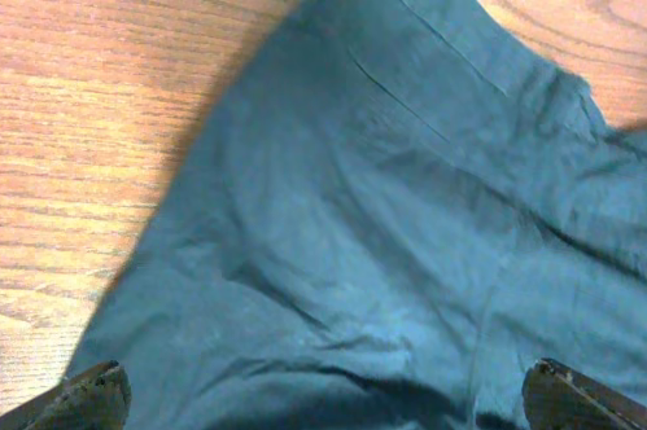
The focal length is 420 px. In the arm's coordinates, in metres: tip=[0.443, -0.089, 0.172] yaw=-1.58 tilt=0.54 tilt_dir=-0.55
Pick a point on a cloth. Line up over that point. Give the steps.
Cloth: pixel (416, 233)
Where the gripper would land: (243, 288)
Offset right in the picture ≈ 0.121 m
Offset up in the picture ≈ 0.036 m
Picture right, in the arm's axes = (cos(yaw), sin(yaw)) = (cos(-1.58), sin(-1.58)) = (-0.009, -1.000)
Picture up, in the arm's axes = (-sin(yaw), cos(yaw)) = (1.000, -0.009)
Move = offset right × picture right + offset up × picture up = 0.121 × (-0.009, -1.000) + 0.036 × (1.000, -0.009) = (0.035, -0.121) m
Goal = tip + move = (0.443, -0.089) + (0.035, -0.121) = (0.478, -0.210) m
Distance to move = √(0.035² + (-0.121)²) = 0.126 m
Lined up to begin with (within 0.02 m)? 0.126 ≥ 0.02, so no
